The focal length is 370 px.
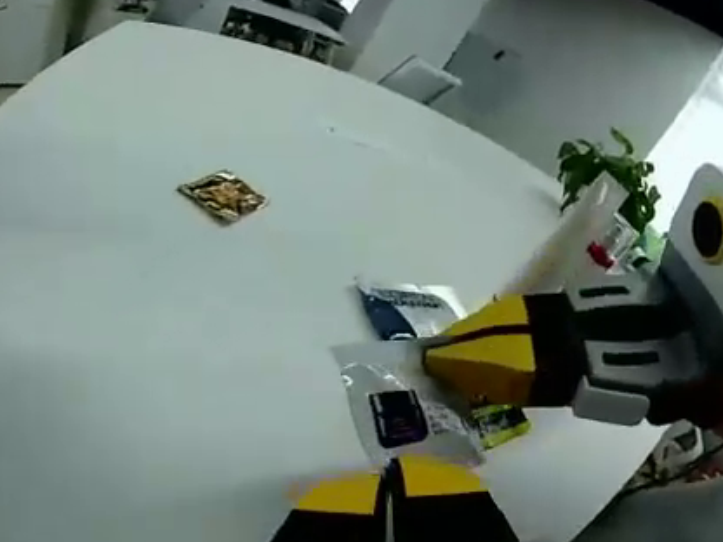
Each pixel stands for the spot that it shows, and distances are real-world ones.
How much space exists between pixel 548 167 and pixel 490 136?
679mm

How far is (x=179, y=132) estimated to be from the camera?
1.164ft

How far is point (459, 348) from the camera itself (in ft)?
0.487

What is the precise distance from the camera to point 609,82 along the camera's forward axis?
208.3 cm

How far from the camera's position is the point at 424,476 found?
0.087 m

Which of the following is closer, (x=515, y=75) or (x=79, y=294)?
(x=79, y=294)

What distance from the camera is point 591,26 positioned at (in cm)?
214.0

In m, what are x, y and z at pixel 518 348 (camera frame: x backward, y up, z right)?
(-0.136, -0.031, 0.063)

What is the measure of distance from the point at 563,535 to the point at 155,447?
11.22 inches

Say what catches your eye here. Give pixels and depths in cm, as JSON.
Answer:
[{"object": "dark label", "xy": [398, 410], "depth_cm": 14.0}, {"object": "red-capped bottle", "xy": [602, 252], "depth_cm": 28.8}, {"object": "white round table", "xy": [73, 346], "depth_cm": 15.3}]

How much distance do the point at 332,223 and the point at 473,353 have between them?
23.9cm

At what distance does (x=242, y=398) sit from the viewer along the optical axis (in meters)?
0.186

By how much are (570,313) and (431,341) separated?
66 millimetres

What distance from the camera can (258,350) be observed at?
21.5 centimetres

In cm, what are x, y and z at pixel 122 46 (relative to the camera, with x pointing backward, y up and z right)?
(-50.1, 44.5, -46.8)

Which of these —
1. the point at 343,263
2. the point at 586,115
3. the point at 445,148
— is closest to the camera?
the point at 343,263

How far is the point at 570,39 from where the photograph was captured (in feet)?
7.583

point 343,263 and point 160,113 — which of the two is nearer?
point 343,263
